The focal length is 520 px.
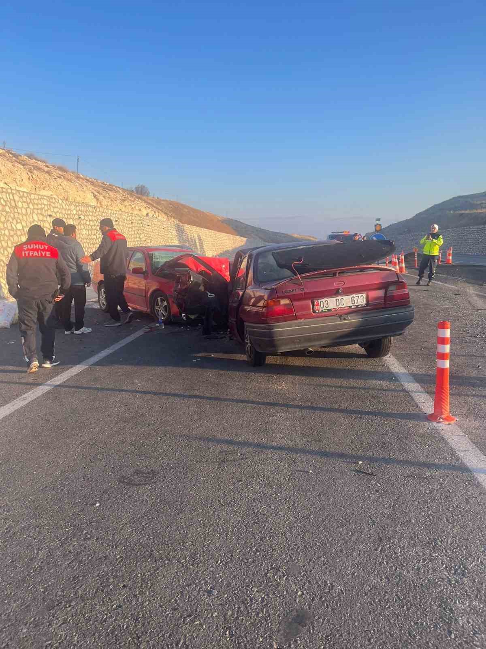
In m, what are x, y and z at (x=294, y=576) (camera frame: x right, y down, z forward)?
(0.25, 1.20, 2.46)

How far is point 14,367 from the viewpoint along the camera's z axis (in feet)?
22.8

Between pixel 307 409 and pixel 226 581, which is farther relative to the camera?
pixel 307 409

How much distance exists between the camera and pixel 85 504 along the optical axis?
322 cm

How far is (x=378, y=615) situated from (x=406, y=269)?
2837cm

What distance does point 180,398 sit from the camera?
17.7ft

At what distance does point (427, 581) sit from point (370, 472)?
117cm

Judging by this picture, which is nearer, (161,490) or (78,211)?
(161,490)

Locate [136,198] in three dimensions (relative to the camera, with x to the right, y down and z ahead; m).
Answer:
(-13.42, -15.81, 64.88)

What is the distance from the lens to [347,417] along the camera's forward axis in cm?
468

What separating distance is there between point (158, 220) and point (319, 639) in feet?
103

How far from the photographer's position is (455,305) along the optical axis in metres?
12.0

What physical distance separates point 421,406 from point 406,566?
2.59 metres

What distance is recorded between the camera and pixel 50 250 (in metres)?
6.73

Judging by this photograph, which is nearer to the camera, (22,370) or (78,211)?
(22,370)

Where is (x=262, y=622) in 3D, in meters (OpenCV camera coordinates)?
(0.08, 1.25, 2.16)

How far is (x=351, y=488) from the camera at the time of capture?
10.9 feet

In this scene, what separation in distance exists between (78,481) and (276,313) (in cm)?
294

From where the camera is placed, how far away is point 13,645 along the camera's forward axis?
2.07m

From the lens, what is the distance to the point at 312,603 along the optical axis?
2.27 meters

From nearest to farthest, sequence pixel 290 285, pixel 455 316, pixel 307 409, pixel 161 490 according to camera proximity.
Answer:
1. pixel 161 490
2. pixel 307 409
3. pixel 290 285
4. pixel 455 316

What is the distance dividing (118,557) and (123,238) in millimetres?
8069

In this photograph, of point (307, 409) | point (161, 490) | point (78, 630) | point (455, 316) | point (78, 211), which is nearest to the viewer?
point (78, 630)
